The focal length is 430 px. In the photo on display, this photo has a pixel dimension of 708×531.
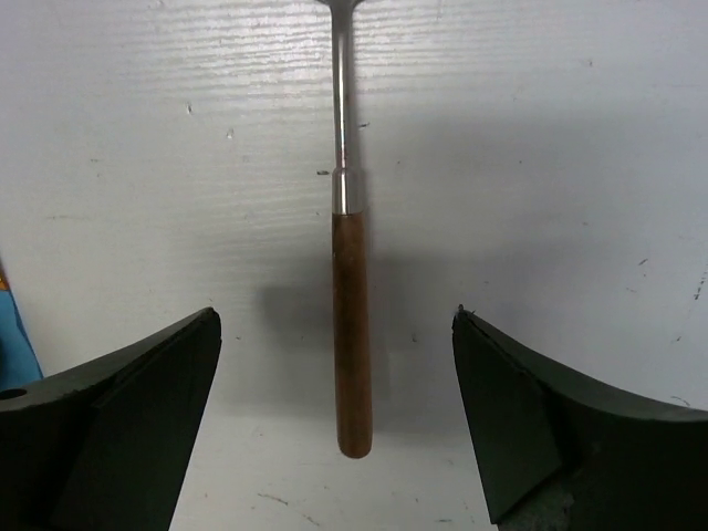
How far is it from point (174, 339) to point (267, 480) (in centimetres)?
12.8

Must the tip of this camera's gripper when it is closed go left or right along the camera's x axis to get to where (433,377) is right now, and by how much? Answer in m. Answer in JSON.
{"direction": "right", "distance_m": 0.039}

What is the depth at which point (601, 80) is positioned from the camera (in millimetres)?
135

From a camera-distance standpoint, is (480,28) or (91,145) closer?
(480,28)

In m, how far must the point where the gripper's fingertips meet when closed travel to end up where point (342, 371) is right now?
0.030

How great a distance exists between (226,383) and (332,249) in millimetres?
79

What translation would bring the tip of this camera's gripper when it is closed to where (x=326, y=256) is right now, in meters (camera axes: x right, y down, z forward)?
(-0.004, -0.023, 0.015)

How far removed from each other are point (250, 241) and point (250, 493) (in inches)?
5.15

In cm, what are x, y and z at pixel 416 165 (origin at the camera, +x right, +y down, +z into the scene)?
(2.1, -3.7, 15.0)

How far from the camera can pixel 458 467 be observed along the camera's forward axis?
0.642 ft

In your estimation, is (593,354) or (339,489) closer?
(593,354)

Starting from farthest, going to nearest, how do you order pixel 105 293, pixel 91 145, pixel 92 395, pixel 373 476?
1. pixel 373 476
2. pixel 105 293
3. pixel 91 145
4. pixel 92 395

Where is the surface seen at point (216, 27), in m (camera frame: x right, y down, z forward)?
(-0.045, -0.080, 0.139)

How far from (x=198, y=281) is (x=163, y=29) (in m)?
0.090

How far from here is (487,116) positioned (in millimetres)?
142

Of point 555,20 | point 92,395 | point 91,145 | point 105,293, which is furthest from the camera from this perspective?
point 105,293

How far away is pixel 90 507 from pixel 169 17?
0.141 m

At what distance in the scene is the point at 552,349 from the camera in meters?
0.170

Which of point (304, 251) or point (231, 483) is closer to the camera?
point (304, 251)

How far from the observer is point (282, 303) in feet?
0.568

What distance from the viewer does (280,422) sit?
0.195 metres

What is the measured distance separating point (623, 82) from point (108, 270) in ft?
0.649

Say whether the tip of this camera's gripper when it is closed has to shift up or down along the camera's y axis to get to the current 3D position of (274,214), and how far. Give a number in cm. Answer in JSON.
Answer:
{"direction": "up", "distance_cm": 3.8}

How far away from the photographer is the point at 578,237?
6.05 inches

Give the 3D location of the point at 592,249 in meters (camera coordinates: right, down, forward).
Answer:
(0.086, -0.008, 0.155)

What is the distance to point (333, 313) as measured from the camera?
0.549ft

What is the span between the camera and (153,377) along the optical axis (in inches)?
3.91
